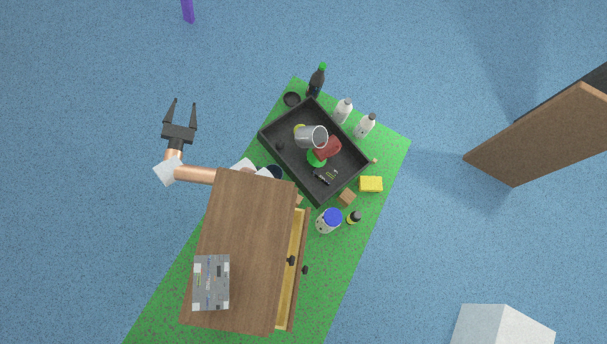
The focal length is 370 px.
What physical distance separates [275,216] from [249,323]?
0.238 metres

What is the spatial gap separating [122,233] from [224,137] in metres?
0.836

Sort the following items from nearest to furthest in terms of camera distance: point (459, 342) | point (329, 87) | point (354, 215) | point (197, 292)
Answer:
point (197, 292) → point (354, 215) → point (459, 342) → point (329, 87)

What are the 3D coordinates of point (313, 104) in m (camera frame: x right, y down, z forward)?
(0.046, -0.298, 1.653)

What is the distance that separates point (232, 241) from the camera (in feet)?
2.749

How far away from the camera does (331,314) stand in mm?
1420

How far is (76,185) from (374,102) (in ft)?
6.651

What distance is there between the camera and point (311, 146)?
149.2 centimetres

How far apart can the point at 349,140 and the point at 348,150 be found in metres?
0.076

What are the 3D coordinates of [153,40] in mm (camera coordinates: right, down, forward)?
(-1039, -910, 2570)

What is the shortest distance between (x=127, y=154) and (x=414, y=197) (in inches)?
74.10

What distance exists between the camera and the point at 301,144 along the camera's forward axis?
1.522 meters

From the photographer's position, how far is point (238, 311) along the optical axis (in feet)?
2.602

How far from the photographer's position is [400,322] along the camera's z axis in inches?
88.59

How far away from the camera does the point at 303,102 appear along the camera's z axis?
1.618 metres

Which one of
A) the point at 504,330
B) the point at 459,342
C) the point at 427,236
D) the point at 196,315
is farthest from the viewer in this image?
the point at 427,236

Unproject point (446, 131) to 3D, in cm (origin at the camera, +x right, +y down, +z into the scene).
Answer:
(106.4, -30.1, 276.4)

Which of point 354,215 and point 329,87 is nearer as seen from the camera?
point 354,215

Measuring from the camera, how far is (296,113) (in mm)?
1671

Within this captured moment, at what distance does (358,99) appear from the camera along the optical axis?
271.5cm

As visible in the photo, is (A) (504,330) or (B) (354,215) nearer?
(B) (354,215)

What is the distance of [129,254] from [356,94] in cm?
182.6

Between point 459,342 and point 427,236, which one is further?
point 427,236
